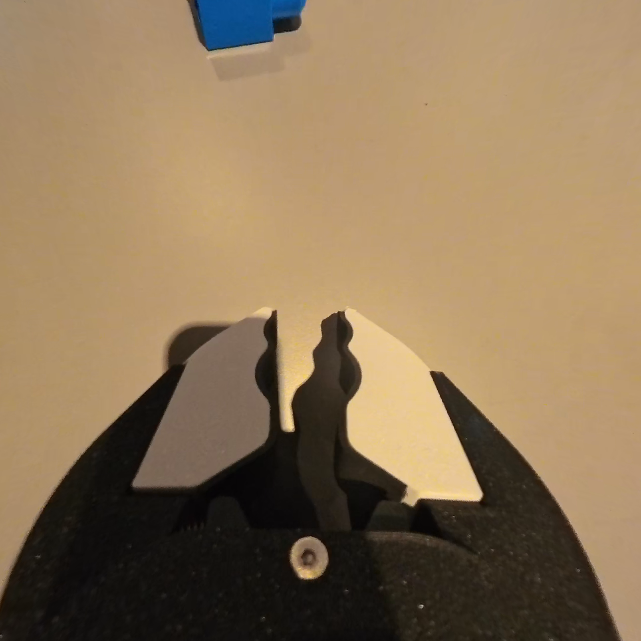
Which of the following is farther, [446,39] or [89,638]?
[446,39]

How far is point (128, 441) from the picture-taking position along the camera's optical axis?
0.220ft

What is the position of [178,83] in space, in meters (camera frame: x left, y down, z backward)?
(0.077, -0.127, -0.175)

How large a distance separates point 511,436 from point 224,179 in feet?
0.61

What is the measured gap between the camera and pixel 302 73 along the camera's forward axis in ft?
0.61

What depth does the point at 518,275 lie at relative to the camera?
0.557 feet

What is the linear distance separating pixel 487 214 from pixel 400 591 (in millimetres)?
179

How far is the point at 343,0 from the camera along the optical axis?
20.2 centimetres

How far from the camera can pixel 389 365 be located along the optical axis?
93 millimetres

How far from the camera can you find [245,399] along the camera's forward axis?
79 millimetres

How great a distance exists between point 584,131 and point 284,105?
173 millimetres

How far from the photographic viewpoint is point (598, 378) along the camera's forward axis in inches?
6.32

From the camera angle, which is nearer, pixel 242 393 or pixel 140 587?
pixel 140 587

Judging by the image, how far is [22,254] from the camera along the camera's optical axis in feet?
0.47

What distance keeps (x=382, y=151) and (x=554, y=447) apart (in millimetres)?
169

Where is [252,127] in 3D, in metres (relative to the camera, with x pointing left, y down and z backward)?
(0.037, -0.102, -0.173)

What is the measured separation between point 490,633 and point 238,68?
0.781 feet

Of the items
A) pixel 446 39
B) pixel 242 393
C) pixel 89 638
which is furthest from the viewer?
pixel 446 39

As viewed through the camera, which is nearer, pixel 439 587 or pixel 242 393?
pixel 439 587

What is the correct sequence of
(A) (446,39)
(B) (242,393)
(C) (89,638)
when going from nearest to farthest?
(C) (89,638)
(B) (242,393)
(A) (446,39)

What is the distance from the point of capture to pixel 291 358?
146 mm

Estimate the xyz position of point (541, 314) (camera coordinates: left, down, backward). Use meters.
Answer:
(-0.109, -0.002, -0.166)

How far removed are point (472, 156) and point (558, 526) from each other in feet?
0.60
